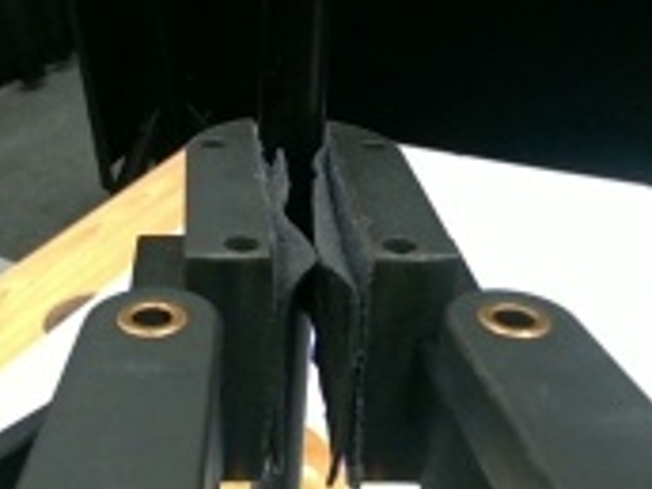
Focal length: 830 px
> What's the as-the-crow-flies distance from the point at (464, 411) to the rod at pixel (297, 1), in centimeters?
I get 5.0 centimeters.
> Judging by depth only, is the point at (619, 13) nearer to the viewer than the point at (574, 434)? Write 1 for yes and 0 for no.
0
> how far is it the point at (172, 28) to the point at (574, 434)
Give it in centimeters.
It's about 130.6 centimeters.
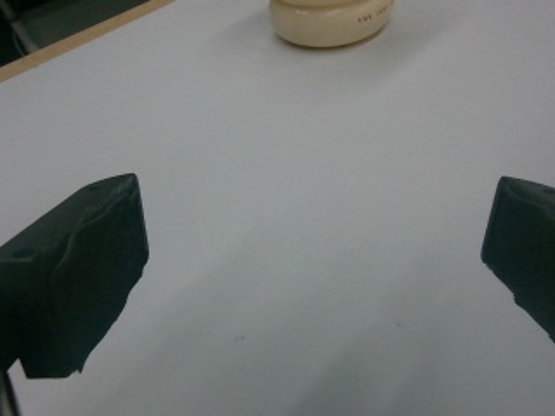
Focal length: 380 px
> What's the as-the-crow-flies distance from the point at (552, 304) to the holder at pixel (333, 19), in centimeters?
I get 26.1 centimeters.
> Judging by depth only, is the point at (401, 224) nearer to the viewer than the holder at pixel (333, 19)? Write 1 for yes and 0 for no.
1
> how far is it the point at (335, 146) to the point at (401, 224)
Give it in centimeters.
It's about 6.8 centimeters.
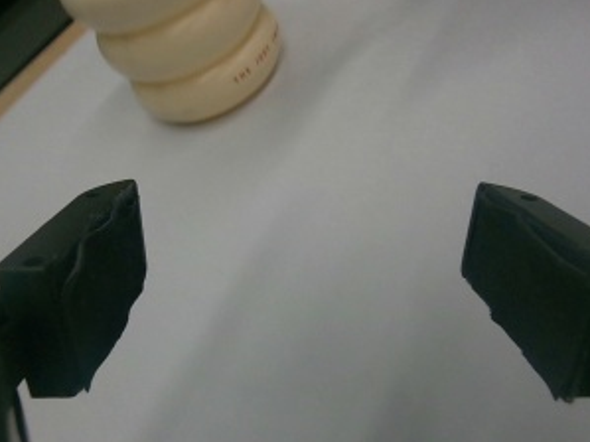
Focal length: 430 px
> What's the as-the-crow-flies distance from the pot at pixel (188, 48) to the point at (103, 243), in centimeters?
I get 16.9 centimeters.
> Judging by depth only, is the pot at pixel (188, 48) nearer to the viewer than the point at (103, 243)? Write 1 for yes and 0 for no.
0
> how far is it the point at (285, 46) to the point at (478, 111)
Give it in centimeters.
It's about 14.1 centimeters.
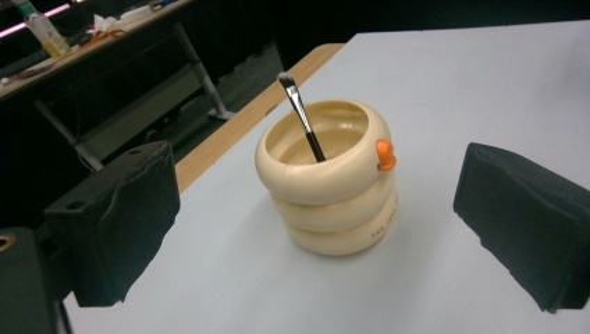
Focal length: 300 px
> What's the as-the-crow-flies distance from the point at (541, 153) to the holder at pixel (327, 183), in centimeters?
I get 21.8 centimeters.
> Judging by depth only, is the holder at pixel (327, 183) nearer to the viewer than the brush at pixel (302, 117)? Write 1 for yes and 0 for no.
1
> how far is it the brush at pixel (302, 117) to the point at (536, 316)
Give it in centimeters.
It's about 20.2 centimeters.
